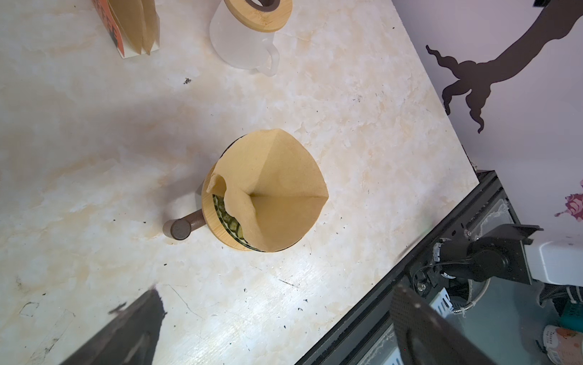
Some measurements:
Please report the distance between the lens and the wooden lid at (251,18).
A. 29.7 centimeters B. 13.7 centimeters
A.
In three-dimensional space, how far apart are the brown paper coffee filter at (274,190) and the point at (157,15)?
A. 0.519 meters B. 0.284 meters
B.
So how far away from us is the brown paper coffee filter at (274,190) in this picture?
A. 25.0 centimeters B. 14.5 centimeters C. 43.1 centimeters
A.
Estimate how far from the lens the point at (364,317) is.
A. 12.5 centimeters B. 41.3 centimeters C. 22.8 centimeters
B.
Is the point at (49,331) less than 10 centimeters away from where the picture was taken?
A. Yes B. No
B.
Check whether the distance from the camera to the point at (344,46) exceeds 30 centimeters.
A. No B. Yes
B.
